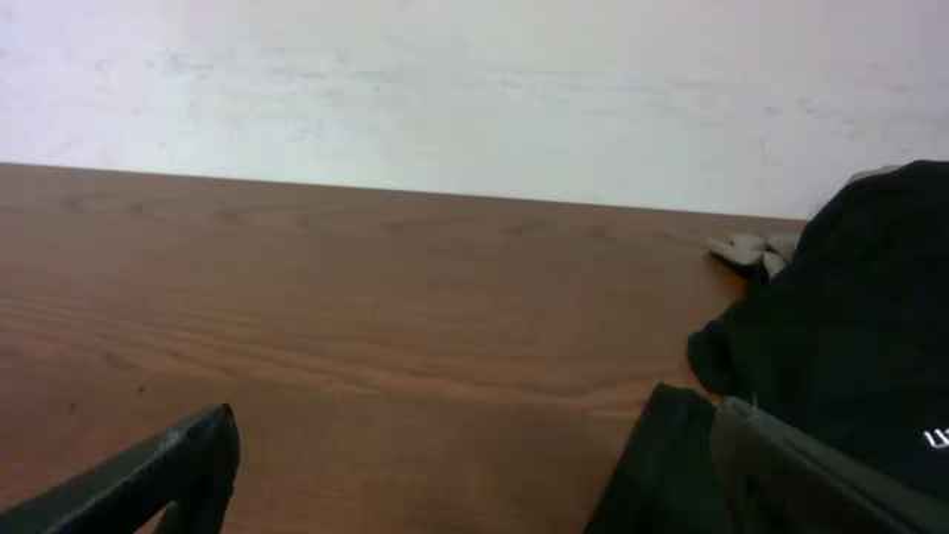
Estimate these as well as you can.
In this image, is the cloth @ (828,347) less than 0.13 m from the tips of the fingers? True or false? Answer: False.
